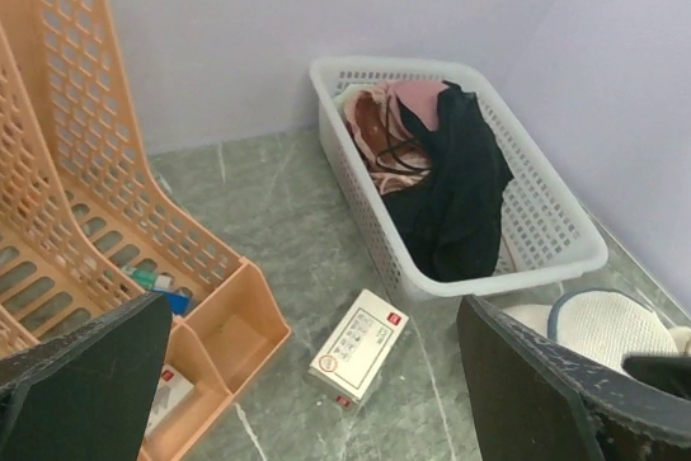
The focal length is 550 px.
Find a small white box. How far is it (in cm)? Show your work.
Pixel: (348, 361)
Edges: (332, 332), (381, 365)
Apparent size = sqrt((381 - 332)^2 + (365 - 332)^2) = 59 px
Physical size ≈ 5.5 cm
Distance from the camera = focal length * physical size / apparent size = 550 * 5.5 / 59 = 51.3 cm
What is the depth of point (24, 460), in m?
0.082
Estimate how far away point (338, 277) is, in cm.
60.6
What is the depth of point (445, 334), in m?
0.600
